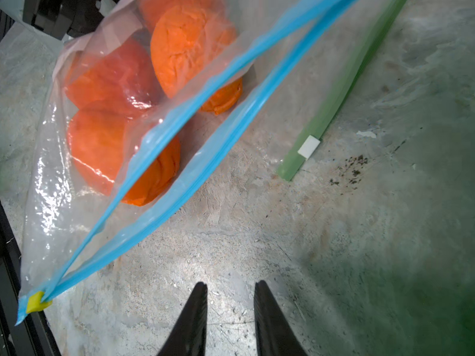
How much space is there between your fingertips and the orange at (x=193, y=33)?
Answer: Looks like 0.136 metres.
